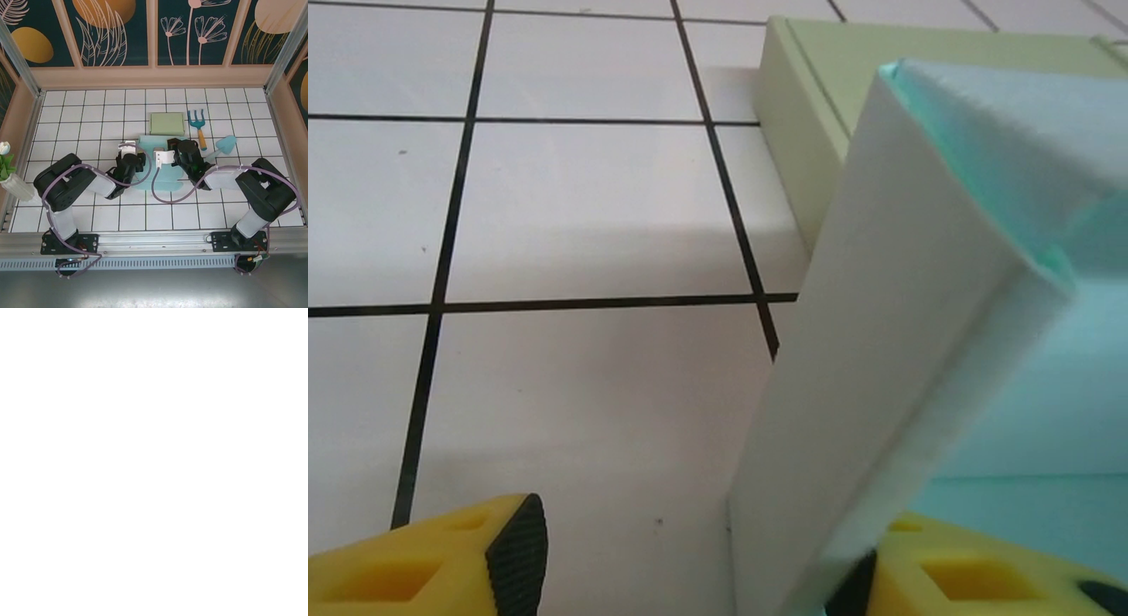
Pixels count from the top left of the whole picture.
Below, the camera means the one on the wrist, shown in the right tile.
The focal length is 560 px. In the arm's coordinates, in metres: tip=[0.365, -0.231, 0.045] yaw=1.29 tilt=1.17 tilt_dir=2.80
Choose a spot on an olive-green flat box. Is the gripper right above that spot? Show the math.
Olive-green flat box: pixel (816, 94)
Going straight down, the gripper lands at: (658, 587)
Error right in the picture: about 0.047 m
Error up in the picture: about 0.144 m
Picture right, in the arm's axes = (cos(yaw), sin(yaw)) = (cos(1.29), sin(1.29)) = (0.277, 0.961)
Picture up, in the arm's axes = (-sin(yaw), cos(yaw)) = (-0.961, 0.277)
Move = error right * picture right + error up * picture up = 0.047 * (0.277, 0.961) + 0.144 * (-0.961, 0.277) = (-0.125, 0.085) m
New position = tip + move = (0.365, -0.231) + (-0.125, 0.085) = (0.240, -0.146) m
Distance to move = sqrt((-0.125)^2 + 0.085^2) = 0.151 m
Lined up (within 0.02 m)? 0.151 >= 0.02, so no
